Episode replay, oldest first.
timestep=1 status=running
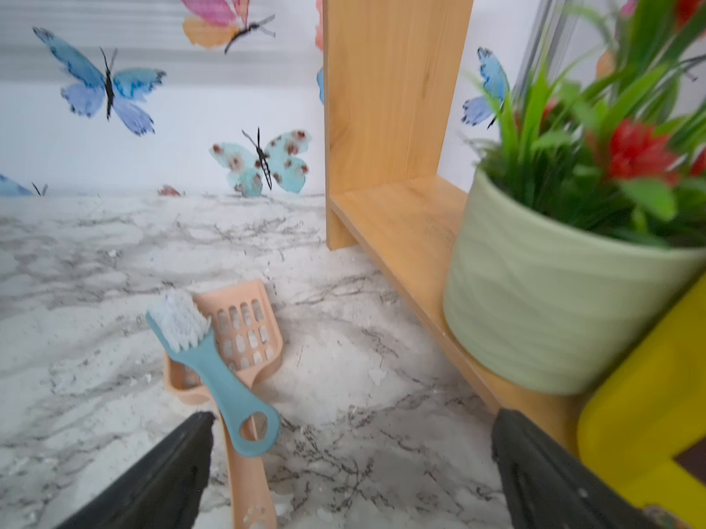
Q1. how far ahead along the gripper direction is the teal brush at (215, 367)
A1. 3.8 inches forward.

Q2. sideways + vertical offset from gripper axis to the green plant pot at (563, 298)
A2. 3.4 inches right and 0.9 inches up.

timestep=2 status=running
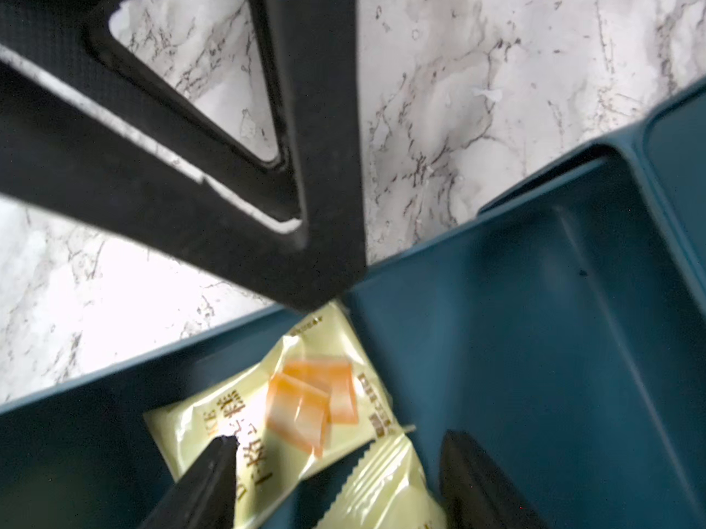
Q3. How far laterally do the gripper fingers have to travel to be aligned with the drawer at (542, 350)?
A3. That's 3.4 inches right.

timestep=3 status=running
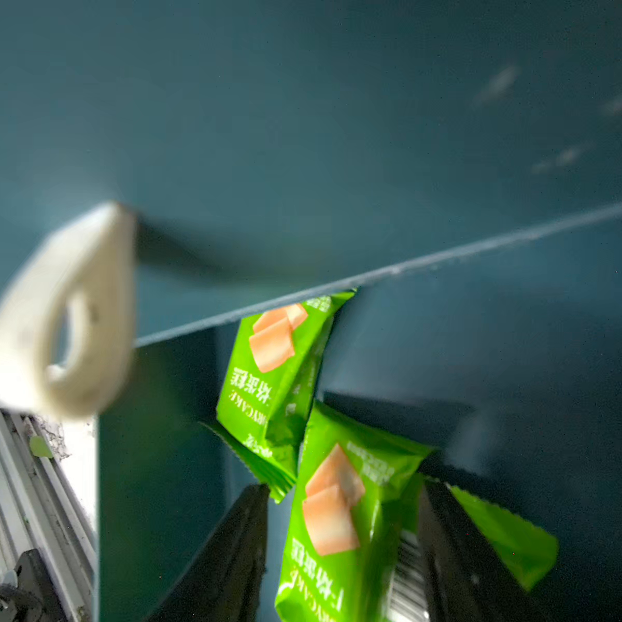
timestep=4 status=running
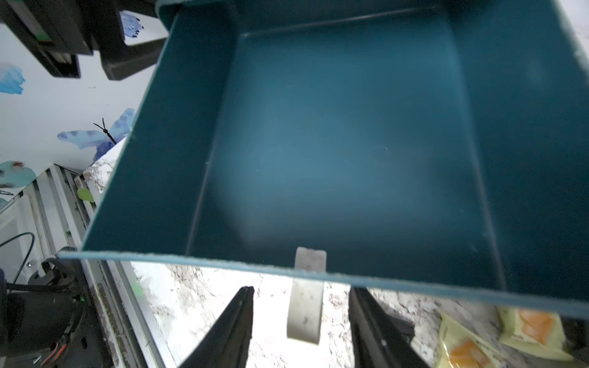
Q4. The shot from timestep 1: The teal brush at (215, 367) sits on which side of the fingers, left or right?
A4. From what I can see, left.

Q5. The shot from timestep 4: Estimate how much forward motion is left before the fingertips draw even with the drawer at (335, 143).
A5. Approx. 2.9 inches.

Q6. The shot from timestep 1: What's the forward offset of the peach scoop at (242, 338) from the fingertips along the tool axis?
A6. Approx. 5.7 inches.

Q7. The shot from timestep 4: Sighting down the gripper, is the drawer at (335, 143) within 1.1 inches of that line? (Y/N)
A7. N.

